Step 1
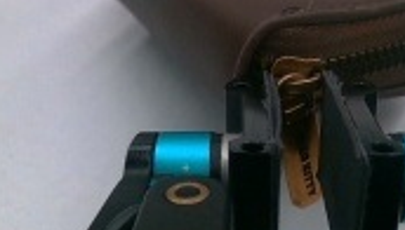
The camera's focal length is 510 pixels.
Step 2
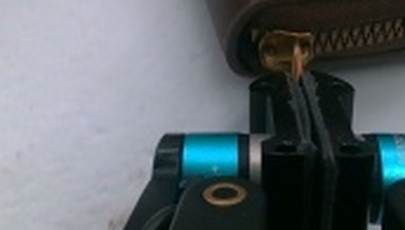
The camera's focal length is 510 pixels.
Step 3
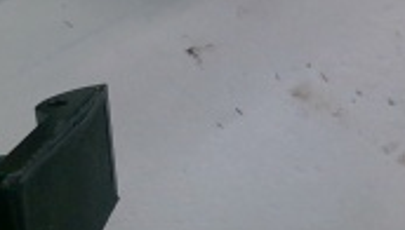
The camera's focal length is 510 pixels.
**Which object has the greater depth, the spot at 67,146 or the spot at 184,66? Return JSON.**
{"estimate": "spot at 184,66"}

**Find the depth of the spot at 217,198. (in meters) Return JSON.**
{"estimate_m": 0.177}

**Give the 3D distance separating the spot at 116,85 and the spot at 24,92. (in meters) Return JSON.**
{"estimate_m": 0.035}

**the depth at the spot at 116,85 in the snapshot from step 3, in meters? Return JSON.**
{"estimate_m": 0.213}

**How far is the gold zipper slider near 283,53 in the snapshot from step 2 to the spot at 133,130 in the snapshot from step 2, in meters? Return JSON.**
{"estimate_m": 0.045}

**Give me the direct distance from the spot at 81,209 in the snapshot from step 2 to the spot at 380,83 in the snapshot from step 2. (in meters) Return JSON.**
{"estimate_m": 0.079}

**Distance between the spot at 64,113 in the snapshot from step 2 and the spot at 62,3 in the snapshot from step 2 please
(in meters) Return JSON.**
{"estimate_m": 0.036}

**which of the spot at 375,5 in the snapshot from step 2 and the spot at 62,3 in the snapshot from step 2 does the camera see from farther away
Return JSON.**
{"estimate": "spot at 62,3 in the snapshot from step 2"}

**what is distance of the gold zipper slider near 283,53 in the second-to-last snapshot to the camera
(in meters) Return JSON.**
{"estimate_m": 0.101}

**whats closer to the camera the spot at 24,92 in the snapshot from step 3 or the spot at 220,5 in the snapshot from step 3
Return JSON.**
{"estimate": "spot at 24,92 in the snapshot from step 3"}

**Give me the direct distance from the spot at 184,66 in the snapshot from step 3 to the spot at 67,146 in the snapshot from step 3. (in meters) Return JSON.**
{"estimate_m": 0.141}

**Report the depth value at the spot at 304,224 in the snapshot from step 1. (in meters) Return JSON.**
{"estimate_m": 0.146}

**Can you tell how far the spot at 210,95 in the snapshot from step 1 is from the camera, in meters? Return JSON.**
{"estimate_m": 0.176}

